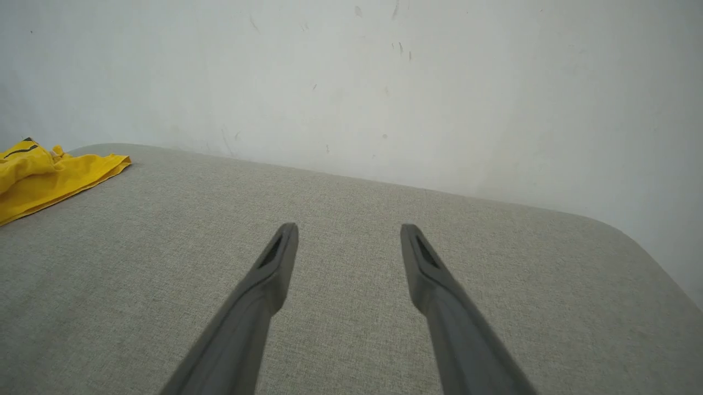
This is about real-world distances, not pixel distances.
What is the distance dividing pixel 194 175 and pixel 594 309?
566 mm

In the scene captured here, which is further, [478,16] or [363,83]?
[363,83]

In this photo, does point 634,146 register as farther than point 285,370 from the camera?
Yes

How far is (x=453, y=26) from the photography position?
431 millimetres

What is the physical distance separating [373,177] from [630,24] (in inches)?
19.23

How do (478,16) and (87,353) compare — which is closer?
(87,353)

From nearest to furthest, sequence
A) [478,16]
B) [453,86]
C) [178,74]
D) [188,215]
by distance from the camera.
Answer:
[188,215]
[478,16]
[453,86]
[178,74]

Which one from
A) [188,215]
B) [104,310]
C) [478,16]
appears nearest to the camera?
[104,310]

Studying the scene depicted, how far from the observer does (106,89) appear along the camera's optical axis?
0.68 meters

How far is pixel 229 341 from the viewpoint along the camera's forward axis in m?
0.06

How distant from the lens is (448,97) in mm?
493

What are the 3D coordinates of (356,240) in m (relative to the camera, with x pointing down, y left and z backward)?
(0.053, -0.010, -0.330)

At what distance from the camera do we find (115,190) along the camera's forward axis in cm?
39.4

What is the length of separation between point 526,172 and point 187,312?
0.59 metres

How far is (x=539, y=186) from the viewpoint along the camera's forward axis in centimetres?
53.7

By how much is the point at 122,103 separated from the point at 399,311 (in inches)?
33.54

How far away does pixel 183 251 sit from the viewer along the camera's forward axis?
0.30 m

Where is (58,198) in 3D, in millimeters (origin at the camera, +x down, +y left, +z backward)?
(4, 405, -363)

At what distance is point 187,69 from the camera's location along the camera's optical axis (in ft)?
1.95

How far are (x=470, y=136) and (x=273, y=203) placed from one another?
1.280 ft

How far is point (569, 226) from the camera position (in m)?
0.41

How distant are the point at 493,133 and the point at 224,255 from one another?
49.5 cm

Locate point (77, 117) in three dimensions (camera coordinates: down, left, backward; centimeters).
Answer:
(-23.1, 79.2, -76.3)
